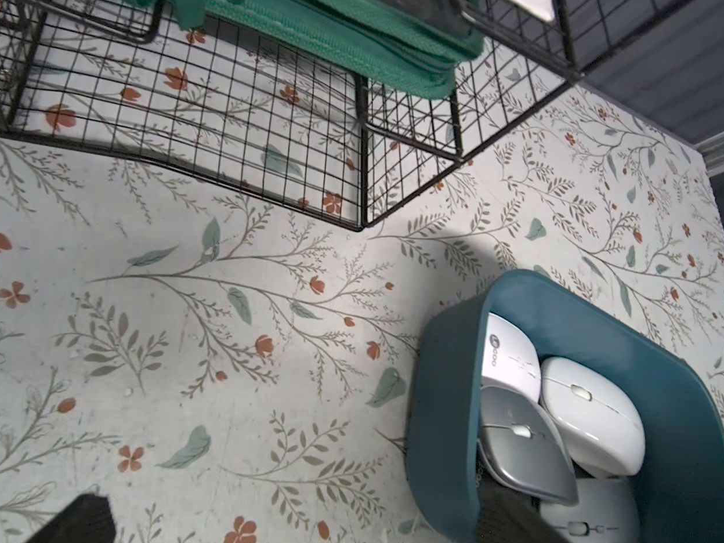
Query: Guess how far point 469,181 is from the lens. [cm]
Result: 37.0 centimeters, roughly.
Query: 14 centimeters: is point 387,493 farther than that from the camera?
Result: Yes.
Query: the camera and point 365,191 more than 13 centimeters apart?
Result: Yes.
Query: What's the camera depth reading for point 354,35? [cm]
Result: Estimated at 17.5 centimeters.
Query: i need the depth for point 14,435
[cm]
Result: Roughly 14.5 centimeters.
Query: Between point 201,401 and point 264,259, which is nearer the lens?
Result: Going with point 201,401.
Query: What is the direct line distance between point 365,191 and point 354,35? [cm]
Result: Approximately 12.5 centimeters.
